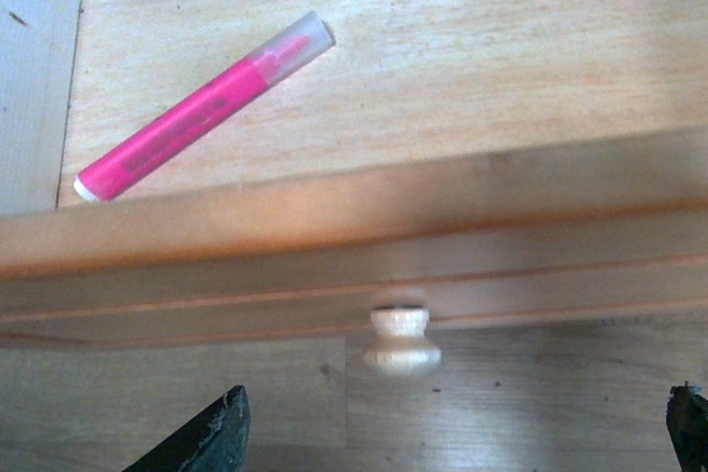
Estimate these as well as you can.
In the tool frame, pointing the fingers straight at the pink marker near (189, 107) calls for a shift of 103 millimeters left and 27 millimeters up.
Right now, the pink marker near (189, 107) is 186 millimeters from the gripper tips.
